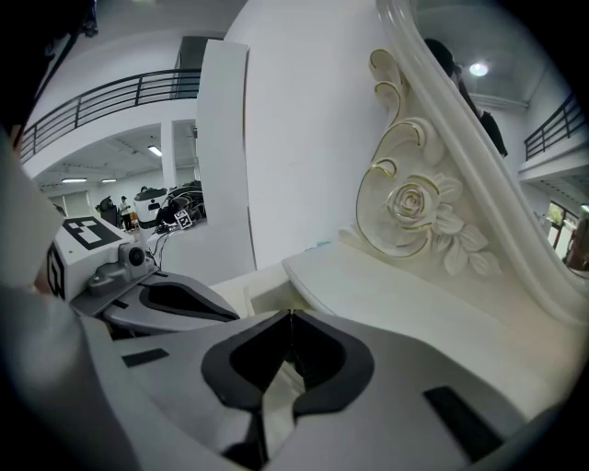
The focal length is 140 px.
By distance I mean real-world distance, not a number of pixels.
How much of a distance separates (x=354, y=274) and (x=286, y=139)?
1.395 feet

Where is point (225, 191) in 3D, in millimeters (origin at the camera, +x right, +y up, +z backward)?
(-382, 271, -705)

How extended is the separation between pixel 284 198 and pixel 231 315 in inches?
16.29

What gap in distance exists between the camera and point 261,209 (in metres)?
0.645

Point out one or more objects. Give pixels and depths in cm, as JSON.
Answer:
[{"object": "small drawer", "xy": [261, 299], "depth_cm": 17.2}]

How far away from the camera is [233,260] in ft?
2.827

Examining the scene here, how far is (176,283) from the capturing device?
109 mm

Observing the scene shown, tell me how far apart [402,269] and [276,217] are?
0.455 metres

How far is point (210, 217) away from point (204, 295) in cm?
73.1

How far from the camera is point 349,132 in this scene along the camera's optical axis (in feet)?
0.721

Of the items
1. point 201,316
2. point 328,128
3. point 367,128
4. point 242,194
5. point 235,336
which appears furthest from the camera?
point 242,194

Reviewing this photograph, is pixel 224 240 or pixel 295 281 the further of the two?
pixel 224 240

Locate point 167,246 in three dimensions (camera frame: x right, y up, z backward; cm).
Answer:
(-69.2, -3.1, -60.6)

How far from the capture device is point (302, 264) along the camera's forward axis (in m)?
0.196

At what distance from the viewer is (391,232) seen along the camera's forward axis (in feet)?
0.562

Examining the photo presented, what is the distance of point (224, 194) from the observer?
70.6cm

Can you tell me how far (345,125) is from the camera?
0.221m

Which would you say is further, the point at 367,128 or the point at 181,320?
the point at 367,128
